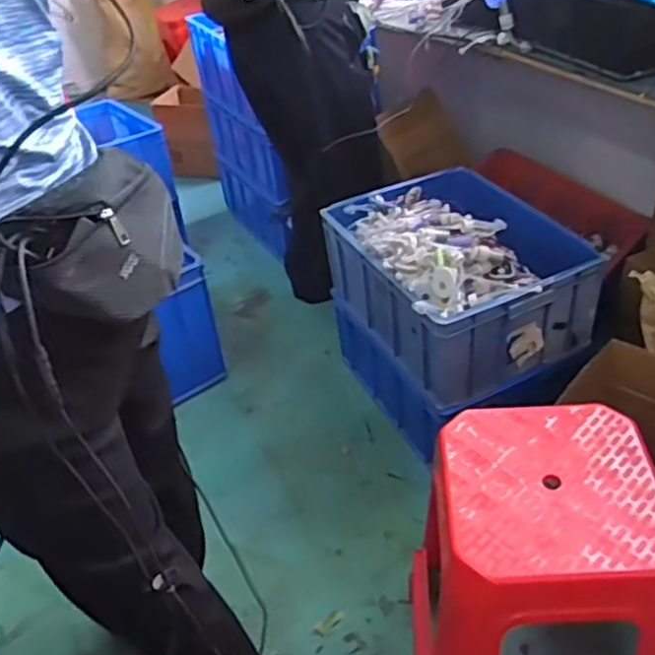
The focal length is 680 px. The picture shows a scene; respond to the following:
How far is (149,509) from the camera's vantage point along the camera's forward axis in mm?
894

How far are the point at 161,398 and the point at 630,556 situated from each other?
654 mm

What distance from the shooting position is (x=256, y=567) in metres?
1.309

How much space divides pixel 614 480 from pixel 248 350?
117.0 cm

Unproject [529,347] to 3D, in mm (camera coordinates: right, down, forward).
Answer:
(393, 38, 1300)

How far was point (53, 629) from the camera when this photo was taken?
51.48 inches

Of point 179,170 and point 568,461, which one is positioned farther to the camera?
point 179,170

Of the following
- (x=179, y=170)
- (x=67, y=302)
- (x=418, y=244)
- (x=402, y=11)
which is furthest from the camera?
(x=179, y=170)

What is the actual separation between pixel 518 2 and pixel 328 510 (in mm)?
1103

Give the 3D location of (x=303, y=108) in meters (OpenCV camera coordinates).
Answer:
(-0.048, -0.461, 1.438)

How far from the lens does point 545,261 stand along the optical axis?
1.271 m

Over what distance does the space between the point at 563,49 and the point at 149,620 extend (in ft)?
3.932

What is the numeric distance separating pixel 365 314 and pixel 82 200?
0.873 metres

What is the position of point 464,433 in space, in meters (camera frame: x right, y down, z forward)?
(0.192, 0.149, 0.949)

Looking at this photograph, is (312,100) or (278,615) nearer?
(278,615)

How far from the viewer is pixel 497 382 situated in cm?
130.1

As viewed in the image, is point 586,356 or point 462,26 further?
point 462,26

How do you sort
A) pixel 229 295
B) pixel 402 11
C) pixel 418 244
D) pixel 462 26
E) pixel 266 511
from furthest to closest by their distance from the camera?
1. pixel 229 295
2. pixel 402 11
3. pixel 462 26
4. pixel 266 511
5. pixel 418 244

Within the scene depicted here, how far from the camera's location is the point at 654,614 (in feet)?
2.594

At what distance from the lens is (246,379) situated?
1800 mm

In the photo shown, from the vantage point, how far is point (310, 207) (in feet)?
5.422

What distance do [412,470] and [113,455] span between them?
0.775 m

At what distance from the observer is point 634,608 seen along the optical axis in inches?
30.99
